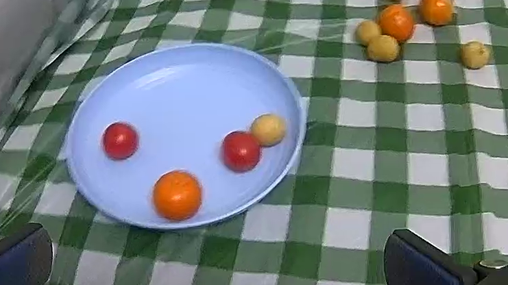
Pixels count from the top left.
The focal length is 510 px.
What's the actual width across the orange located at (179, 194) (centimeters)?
About 3.6 centimeters, judging by the image.
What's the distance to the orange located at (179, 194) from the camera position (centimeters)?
Around 36.8 centimeters.
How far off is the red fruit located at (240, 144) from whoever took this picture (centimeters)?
It's roughly 39.7 centimeters from the lens.
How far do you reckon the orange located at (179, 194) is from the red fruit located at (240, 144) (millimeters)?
Roughly 64 millimeters in a straight line.
